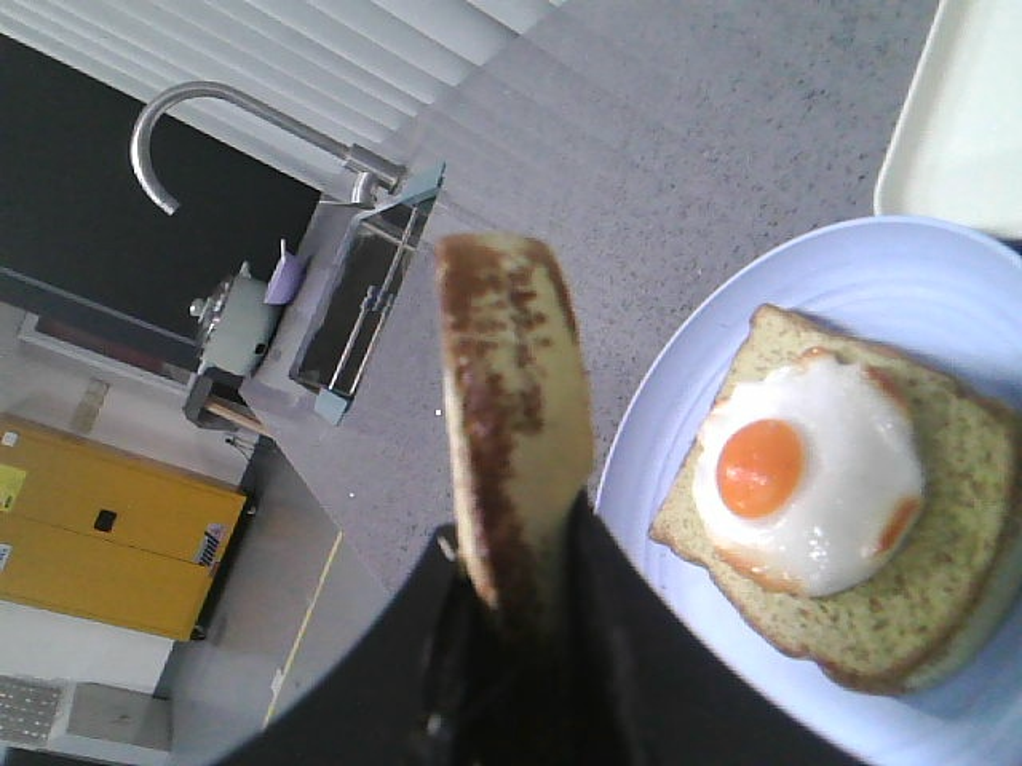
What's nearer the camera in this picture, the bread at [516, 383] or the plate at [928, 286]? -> bread
